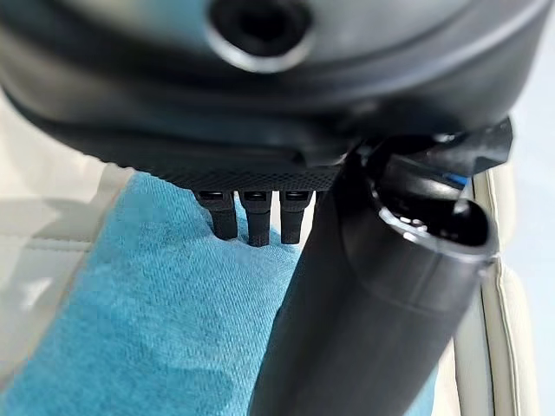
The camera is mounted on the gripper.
**How distant is the spot at x=250, y=172 from the spot at x=519, y=68 in metres?**
about 0.061 m

**the depth at the spot at x=8, y=198 in metres?**
about 0.149 m

**How far is the spot at x=414, y=106 from me, looking through this camera in metres?**
about 0.048 m

